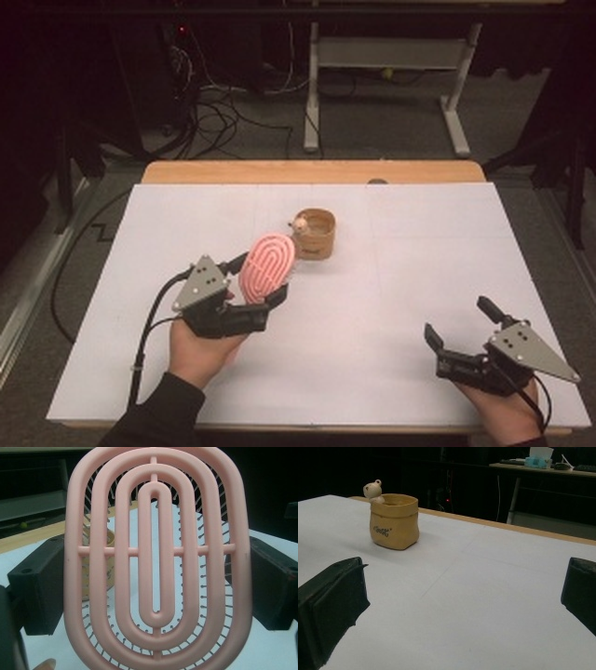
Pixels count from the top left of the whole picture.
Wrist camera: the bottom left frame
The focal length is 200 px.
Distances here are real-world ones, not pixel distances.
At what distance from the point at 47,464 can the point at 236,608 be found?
6.146ft

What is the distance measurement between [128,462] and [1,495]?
1742 mm

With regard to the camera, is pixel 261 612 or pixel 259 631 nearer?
pixel 261 612

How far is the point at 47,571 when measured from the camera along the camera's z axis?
0.064m

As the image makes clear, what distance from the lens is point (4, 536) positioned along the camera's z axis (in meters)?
1.702

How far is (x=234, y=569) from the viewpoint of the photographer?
0.076 metres

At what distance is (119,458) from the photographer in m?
0.082

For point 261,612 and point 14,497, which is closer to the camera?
point 261,612

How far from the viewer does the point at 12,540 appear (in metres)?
0.421

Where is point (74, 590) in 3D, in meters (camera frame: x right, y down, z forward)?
(-0.027, 0.012, 0.072)

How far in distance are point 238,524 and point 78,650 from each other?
74mm

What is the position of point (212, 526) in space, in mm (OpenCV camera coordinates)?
(23, -12, 75)

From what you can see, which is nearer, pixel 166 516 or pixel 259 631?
pixel 166 516

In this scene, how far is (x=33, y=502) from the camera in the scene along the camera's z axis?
5.164 feet

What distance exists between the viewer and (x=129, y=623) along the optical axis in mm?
73

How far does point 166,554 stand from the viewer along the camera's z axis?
0.075 metres

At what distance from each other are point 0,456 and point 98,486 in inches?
44.77
